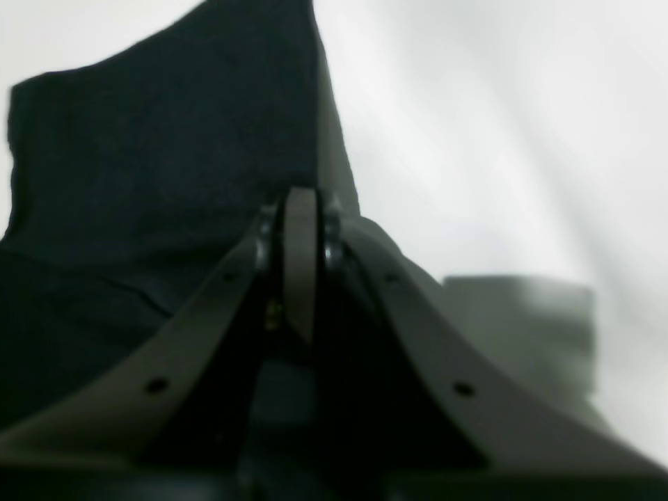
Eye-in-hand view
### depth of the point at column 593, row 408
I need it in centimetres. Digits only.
15.6

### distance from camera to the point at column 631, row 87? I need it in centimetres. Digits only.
15.5

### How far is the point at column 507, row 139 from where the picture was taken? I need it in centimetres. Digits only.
16.7

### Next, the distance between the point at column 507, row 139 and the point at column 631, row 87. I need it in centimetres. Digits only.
4.6

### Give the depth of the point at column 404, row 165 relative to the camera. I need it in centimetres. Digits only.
17.6

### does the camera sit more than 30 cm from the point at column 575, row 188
No.

